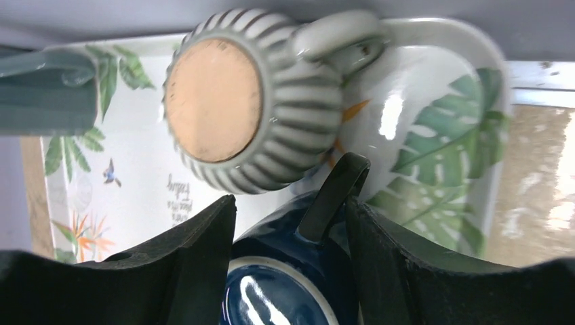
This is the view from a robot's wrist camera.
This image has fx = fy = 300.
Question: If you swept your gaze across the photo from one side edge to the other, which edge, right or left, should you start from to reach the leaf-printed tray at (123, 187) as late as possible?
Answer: right

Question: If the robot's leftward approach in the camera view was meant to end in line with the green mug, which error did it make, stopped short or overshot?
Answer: stopped short

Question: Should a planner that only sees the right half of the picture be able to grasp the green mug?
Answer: no

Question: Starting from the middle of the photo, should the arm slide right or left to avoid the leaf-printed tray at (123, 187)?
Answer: right

